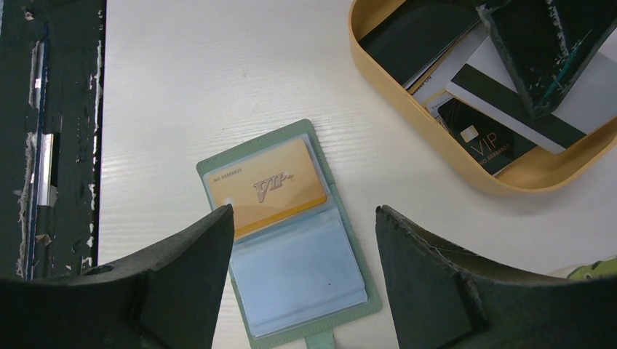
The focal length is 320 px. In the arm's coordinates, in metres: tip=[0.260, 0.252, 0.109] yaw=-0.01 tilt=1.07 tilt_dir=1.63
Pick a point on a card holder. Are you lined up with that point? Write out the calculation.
Card holder: at (303, 283)
Where the gripper would land if lowered straight down: (321, 218)
Gap right in the image ≈ -0.014 m
Gap up in the image ≈ -0.049 m
Image right, in the arm's axes = (cos(yaw), sin(yaw)) = (cos(-0.01), sin(-0.01)) = (1.000, -0.010)
Image up, in the arm's axes = (-sin(yaw), cos(yaw)) = (0.010, 1.000)
Move = gap right * image right + gap up * image up = -0.014 * (1.000, -0.010) + (-0.049) * (0.010, 1.000) = (-0.014, -0.049) m
Goal = tip + move = (0.260, 0.252) + (-0.014, -0.049) = (0.246, 0.203) m
Length of the move = sqrt((-0.014)^2 + (-0.049)^2) = 0.051 m
Lined up (within 0.02 m)? 0.051 >= 0.02, so no
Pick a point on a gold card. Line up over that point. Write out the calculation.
Gold card: at (271, 187)
Where the gripper would land if lowered straight down: (321, 218)
Gap right in the image ≈ -0.039 m
Gap up in the image ≈ 0.025 m
Image right, in the arm's axes = (cos(yaw), sin(yaw)) = (cos(-0.01), sin(-0.01)) = (1.000, -0.010)
Image up, in the arm's axes = (-sin(yaw), cos(yaw)) = (0.010, 1.000)
Move = gap right * image right + gap up * image up = -0.039 * (1.000, -0.010) + 0.025 * (0.010, 1.000) = (-0.039, 0.025) m
Goal = tip + move = (0.260, 0.252) + (-0.039, 0.025) = (0.221, 0.277) m
Length of the move = sqrt((-0.039)^2 + 0.025^2) = 0.046 m
Lined up before the move (within 0.02 m)? 0.046 >= 0.02, so no
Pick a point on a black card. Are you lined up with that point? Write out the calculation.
Black card: at (495, 145)
Where the gripper would land if lowered straight down: (321, 218)
Gap right in the image ≈ 0.124 m
Gap up in the image ≈ 0.048 m
Image right, in the arm's axes = (cos(yaw), sin(yaw)) = (cos(-0.01), sin(-0.01)) = (1.000, -0.010)
Image up, in the arm's axes = (-sin(yaw), cos(yaw)) = (0.010, 1.000)
Move = gap right * image right + gap up * image up = 0.124 * (1.000, -0.010) + 0.048 * (0.010, 1.000) = (0.124, 0.047) m
Goal = tip + move = (0.260, 0.252) + (0.124, 0.047) = (0.384, 0.299) m
Length of the move = sqrt(0.124^2 + 0.047^2) = 0.133 m
Lined up (within 0.02 m)? 0.133 >= 0.02, so no
